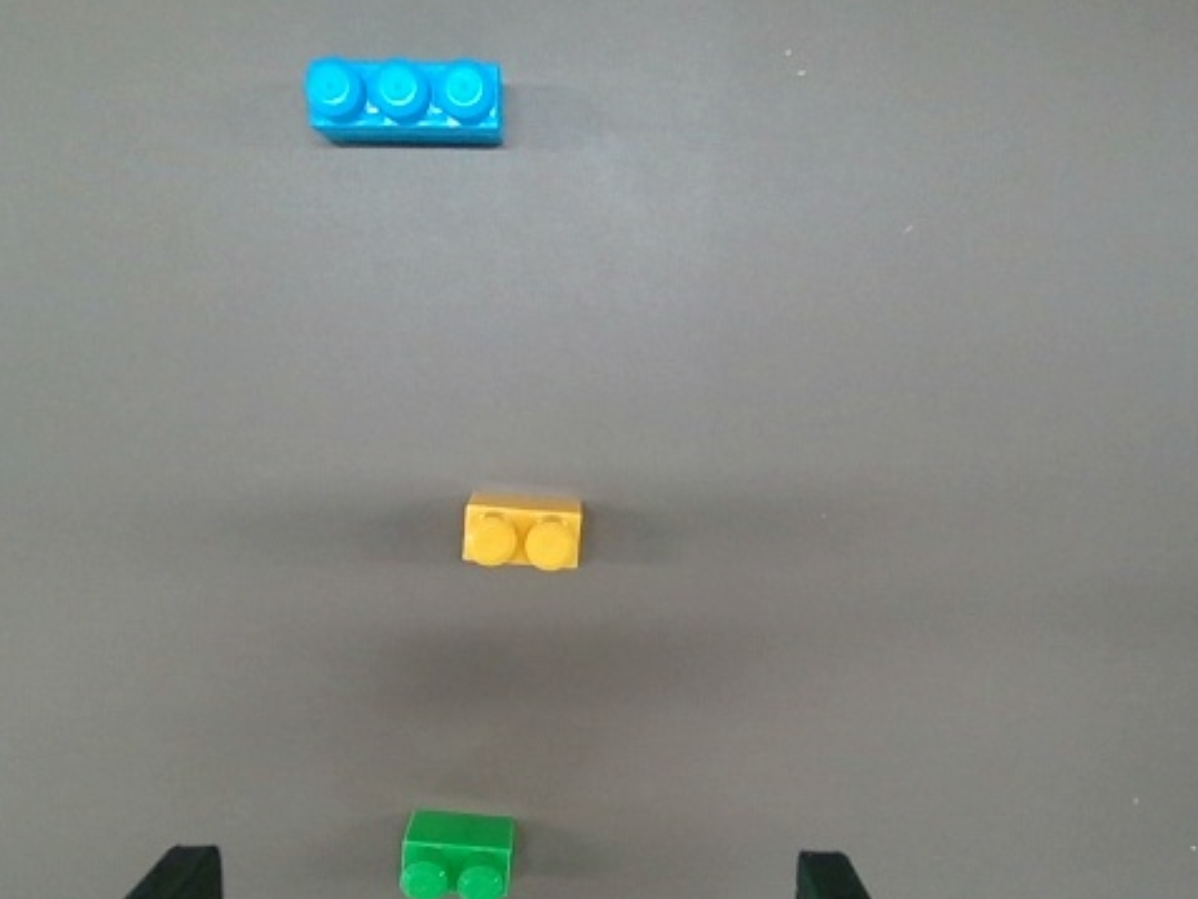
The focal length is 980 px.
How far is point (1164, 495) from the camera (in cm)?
56.7
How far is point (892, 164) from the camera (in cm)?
52.6
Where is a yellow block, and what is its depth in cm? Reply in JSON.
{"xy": [508, 531], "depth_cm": 51.9}
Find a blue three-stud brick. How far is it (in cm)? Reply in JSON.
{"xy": [443, 104], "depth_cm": 47.8}
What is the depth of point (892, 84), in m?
0.518
